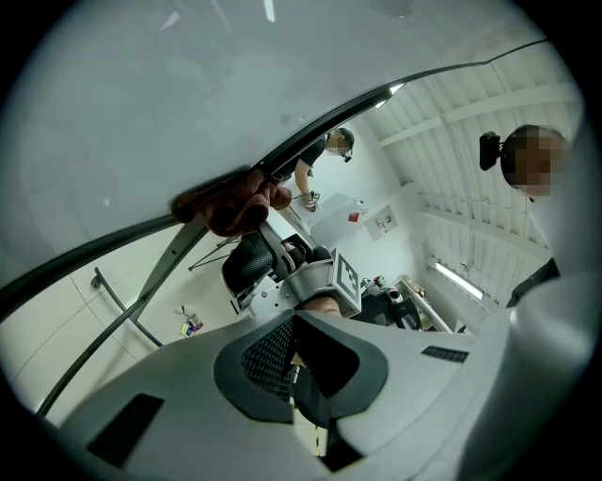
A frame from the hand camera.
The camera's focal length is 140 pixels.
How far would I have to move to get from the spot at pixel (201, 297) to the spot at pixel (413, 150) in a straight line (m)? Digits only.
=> 3.23
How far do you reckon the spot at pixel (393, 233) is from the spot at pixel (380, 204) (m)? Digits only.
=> 0.67
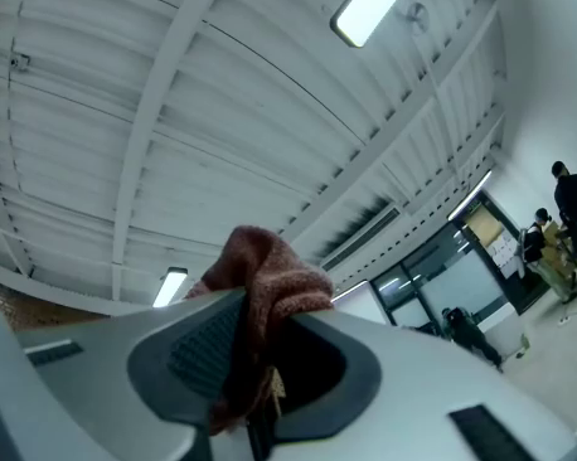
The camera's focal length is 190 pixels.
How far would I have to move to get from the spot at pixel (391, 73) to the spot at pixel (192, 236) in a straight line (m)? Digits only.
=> 2.35
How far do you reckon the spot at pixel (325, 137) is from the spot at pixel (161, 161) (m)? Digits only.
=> 1.28
